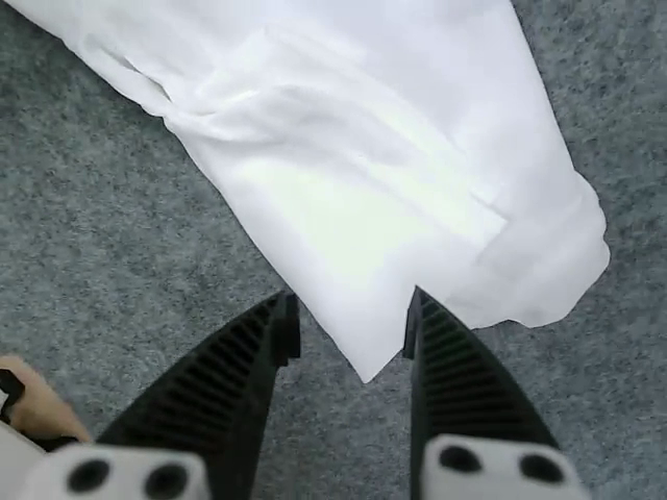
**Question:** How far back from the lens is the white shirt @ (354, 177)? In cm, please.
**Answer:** Depth: 20.3 cm.

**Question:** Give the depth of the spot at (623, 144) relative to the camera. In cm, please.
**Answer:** About 19.6 cm from the camera.

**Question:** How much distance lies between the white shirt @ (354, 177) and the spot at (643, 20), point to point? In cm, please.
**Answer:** approx 12.3 cm

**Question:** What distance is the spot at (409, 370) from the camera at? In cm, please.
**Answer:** Around 24.5 cm.

